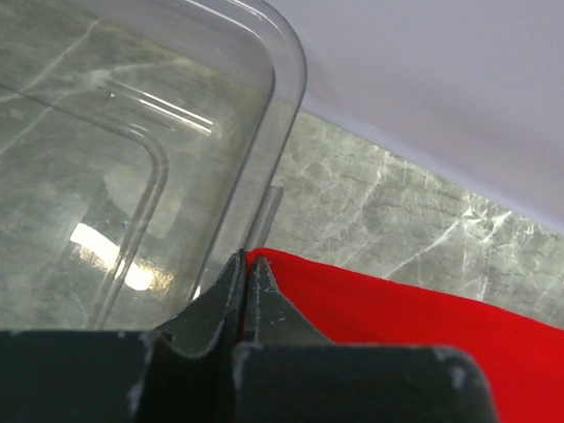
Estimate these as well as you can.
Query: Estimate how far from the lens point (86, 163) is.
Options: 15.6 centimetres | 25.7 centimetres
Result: 25.7 centimetres
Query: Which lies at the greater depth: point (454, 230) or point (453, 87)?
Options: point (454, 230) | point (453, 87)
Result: point (454, 230)
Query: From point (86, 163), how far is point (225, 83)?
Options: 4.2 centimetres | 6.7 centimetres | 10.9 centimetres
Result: 10.9 centimetres
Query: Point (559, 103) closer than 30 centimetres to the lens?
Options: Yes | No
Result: Yes
